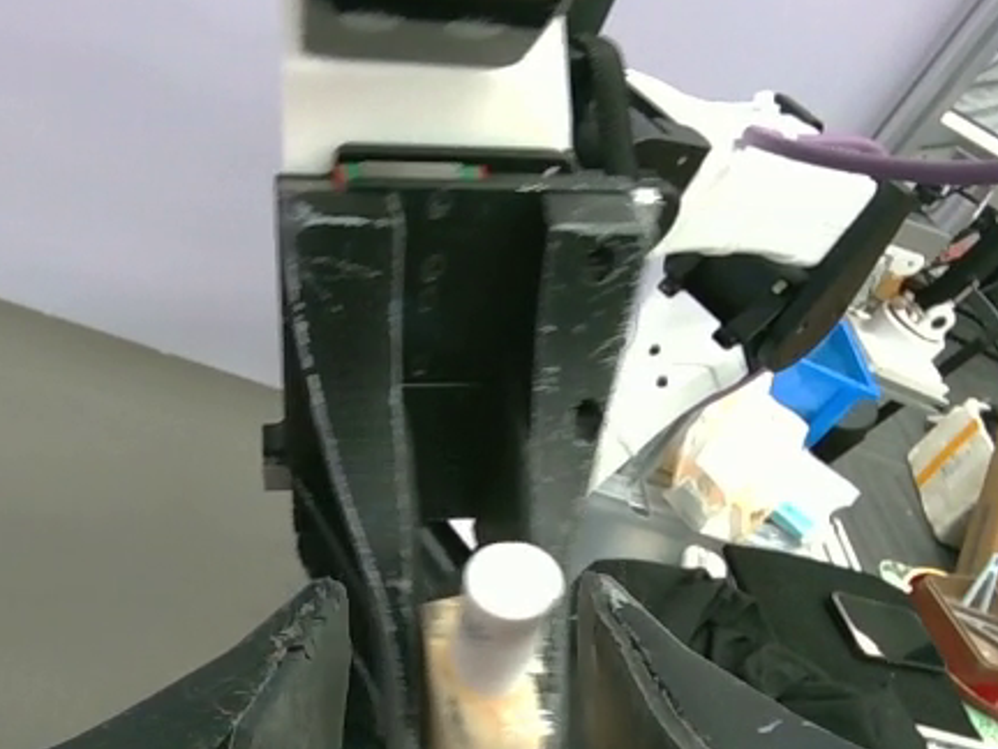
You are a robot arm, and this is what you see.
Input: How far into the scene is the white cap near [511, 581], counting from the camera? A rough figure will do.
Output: Roughly 15 cm from the viewpoint.
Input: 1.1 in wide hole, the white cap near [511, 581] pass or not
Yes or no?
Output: Yes
